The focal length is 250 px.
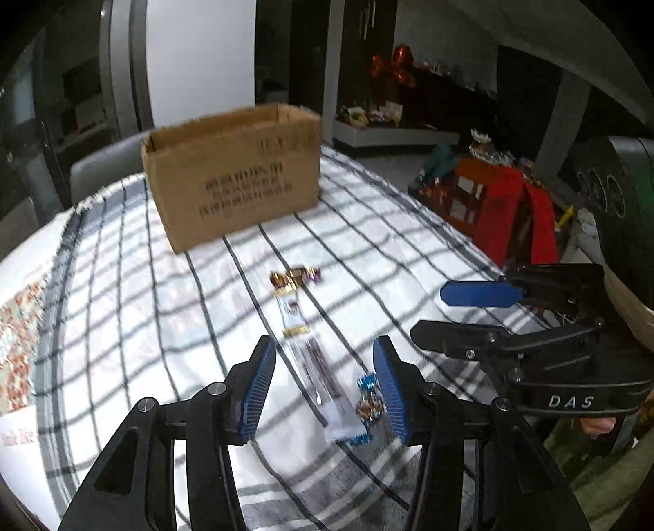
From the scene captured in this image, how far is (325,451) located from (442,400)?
0.473 ft

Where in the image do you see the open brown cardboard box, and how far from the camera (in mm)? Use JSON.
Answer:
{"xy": [232, 171], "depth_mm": 271}

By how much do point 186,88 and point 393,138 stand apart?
2.09m

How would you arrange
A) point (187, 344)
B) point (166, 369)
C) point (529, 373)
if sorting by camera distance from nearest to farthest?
1. point (529, 373)
2. point (166, 369)
3. point (187, 344)

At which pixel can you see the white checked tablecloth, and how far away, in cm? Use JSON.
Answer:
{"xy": [123, 286], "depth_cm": 26.3}

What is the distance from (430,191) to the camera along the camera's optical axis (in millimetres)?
566

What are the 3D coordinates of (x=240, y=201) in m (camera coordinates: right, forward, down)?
(-0.110, 0.309, -0.101)

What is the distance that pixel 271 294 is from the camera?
273 mm

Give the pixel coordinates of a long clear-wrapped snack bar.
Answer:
(322, 378)

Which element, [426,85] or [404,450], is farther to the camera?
[426,85]

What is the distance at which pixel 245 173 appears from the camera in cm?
28.2

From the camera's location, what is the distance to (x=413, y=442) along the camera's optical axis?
0.205 feet

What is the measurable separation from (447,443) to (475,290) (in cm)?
11.8

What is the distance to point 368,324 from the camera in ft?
0.84

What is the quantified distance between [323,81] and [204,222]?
9.049ft

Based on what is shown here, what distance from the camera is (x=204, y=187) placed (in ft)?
0.87

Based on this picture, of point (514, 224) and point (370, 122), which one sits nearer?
point (514, 224)

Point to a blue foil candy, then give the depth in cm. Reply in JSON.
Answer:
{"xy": [366, 386], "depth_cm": 19.4}

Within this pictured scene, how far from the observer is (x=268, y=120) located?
1.211ft

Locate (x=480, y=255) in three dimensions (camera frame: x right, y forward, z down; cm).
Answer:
(24.6, 34.0, -3.5)

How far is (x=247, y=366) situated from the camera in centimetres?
9.2
